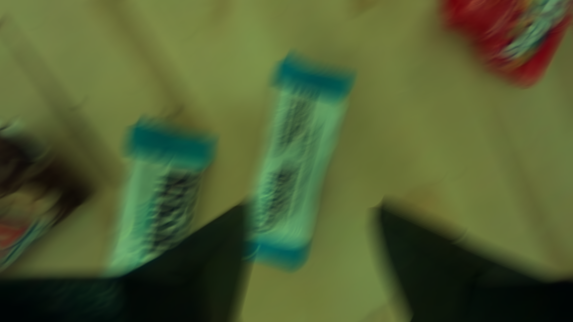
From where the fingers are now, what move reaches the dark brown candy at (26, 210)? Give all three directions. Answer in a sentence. Relative to the gripper's fingertips, the dark brown candy at (26, 210) is positioned 10.7 centimeters left, 0.3 centimeters up and 0.4 centimeters back.
